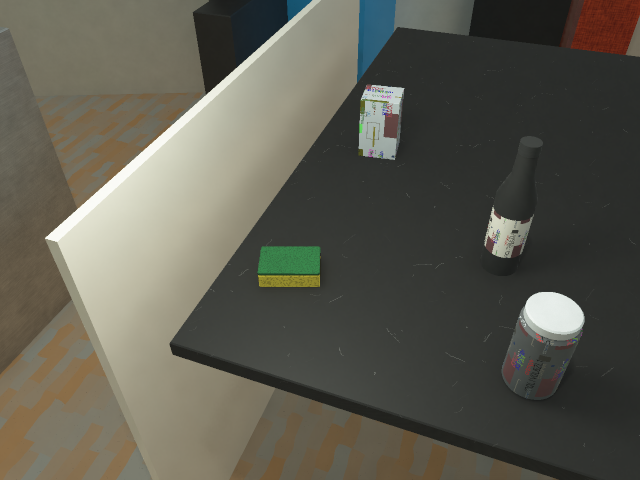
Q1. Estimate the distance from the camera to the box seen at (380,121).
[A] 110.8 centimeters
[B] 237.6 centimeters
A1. [A] 110.8 centimeters

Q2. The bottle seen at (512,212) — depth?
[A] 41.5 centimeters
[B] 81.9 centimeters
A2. [B] 81.9 centimeters

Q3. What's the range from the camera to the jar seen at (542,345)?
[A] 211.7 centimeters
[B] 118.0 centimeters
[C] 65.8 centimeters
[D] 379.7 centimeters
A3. [C] 65.8 centimeters

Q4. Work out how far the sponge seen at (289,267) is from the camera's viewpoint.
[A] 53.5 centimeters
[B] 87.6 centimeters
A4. [B] 87.6 centimeters

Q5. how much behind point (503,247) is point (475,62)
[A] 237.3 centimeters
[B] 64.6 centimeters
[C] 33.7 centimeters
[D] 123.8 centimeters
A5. [B] 64.6 centimeters

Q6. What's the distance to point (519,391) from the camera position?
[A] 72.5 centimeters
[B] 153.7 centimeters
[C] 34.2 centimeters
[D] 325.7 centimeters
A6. [A] 72.5 centimeters

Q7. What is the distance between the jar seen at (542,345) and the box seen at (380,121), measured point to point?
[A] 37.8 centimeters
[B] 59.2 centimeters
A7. [B] 59.2 centimeters

